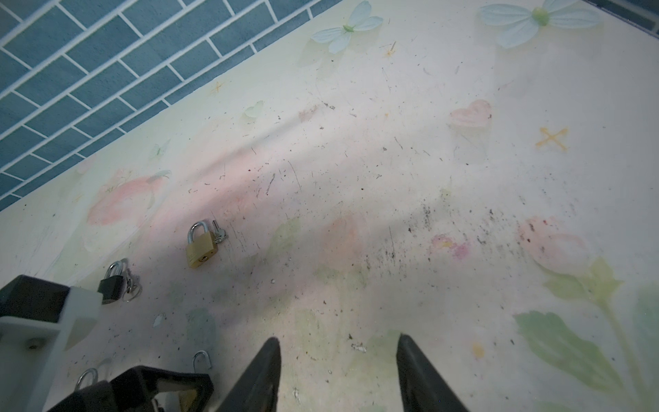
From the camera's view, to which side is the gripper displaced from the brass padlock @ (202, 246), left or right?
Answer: Right
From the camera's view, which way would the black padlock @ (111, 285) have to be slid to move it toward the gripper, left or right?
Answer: Right
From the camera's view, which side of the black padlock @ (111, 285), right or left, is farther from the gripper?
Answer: Left
